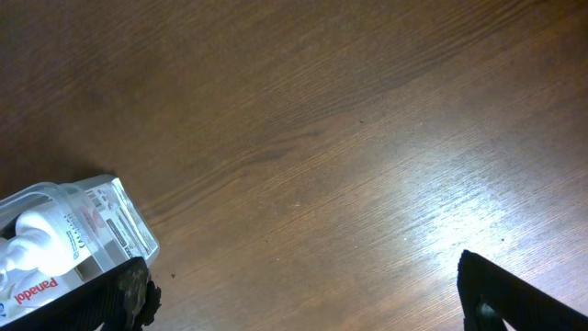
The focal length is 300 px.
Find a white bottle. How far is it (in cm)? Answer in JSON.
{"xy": [48, 247], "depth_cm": 24.4}
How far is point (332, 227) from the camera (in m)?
0.351
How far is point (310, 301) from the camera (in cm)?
36.9
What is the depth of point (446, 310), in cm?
37.0
